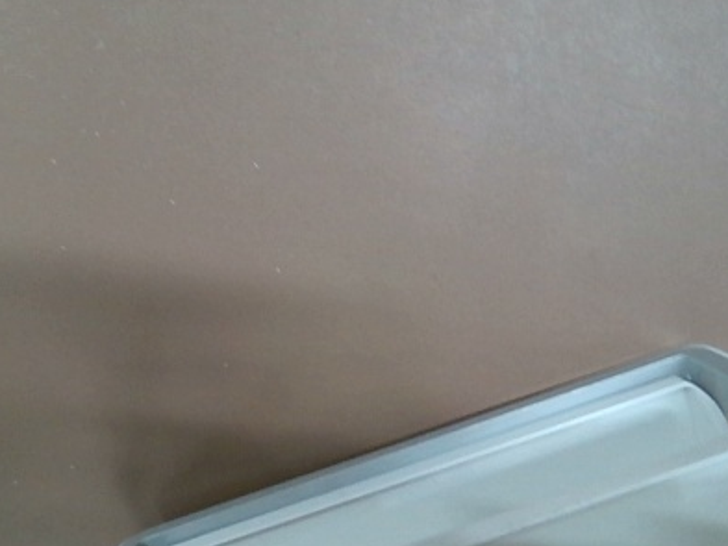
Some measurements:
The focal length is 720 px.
Need depth of the spot at (664, 243) from the camera. Tell me briefly. Answer: I'd estimate 32.3 cm.
Need depth of the spot at (89, 474) from the camera. Tell me briefly. Answer: I'd estimate 33.1 cm.
Need depth of the spot at (0, 535) from the camera. Tell me briefly. Answer: I'd estimate 33.5 cm.
Need depth of the spot at (597, 261) from the camera. Tell me briefly. Answer: I'd estimate 32.3 cm.
Need depth of the spot at (527, 45) from the camera. Tell me briefly. Answer: I'd estimate 30.5 cm.
